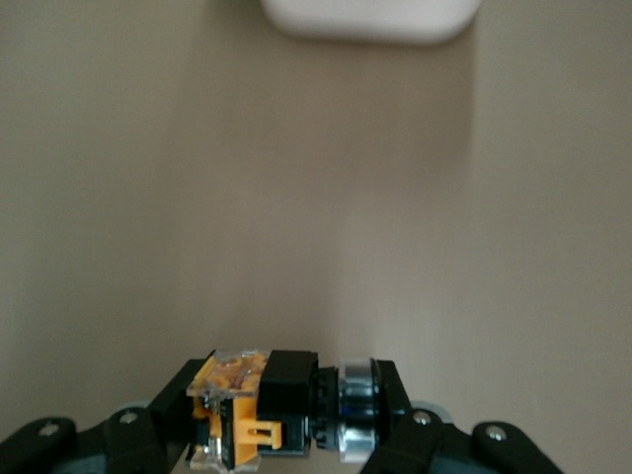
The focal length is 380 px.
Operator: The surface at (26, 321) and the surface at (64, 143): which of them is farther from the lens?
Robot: Farther: the surface at (64, 143)
